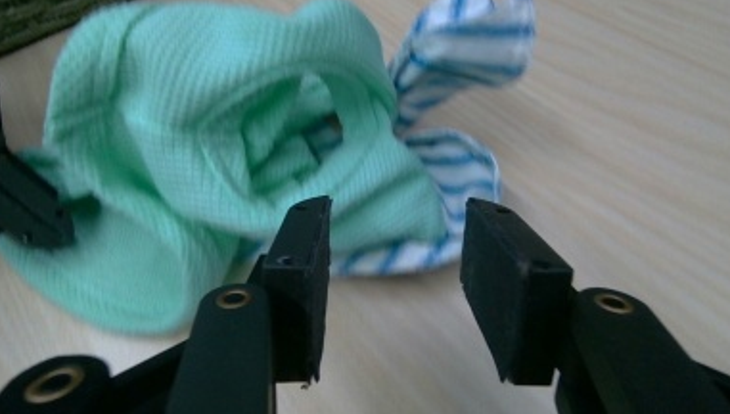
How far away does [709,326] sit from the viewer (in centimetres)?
14.7

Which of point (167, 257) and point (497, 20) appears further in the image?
point (167, 257)

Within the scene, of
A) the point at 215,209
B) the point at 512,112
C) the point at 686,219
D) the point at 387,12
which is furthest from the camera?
the point at 387,12

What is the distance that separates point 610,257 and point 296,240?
0.136 metres

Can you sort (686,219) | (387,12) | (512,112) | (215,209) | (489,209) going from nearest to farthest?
1. (489,209)
2. (215,209)
3. (686,219)
4. (512,112)
5. (387,12)

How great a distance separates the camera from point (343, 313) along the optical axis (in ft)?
0.517

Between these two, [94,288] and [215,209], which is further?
[94,288]

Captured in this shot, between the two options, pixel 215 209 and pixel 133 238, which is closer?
pixel 215 209

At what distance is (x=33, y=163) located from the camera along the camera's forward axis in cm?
17.9

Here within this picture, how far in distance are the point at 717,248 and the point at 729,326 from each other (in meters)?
0.031

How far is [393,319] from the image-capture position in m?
0.155

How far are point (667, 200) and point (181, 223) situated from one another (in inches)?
7.65

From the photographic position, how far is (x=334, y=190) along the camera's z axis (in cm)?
14.8

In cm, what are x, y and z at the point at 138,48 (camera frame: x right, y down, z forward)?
(-7.3, -5.1, 13.2)

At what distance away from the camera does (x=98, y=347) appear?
158 millimetres

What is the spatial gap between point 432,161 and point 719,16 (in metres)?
0.194

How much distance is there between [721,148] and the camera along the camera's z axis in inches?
7.25

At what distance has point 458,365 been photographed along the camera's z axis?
145 millimetres

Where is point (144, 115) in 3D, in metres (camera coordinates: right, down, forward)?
(-0.074, -0.031, 0.138)

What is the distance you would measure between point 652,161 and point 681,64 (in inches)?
2.78

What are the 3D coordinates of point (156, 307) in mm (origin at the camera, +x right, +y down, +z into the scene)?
(-83, 40, 163)

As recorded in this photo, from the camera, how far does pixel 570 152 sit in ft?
0.620

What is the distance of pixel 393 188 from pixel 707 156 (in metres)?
0.143
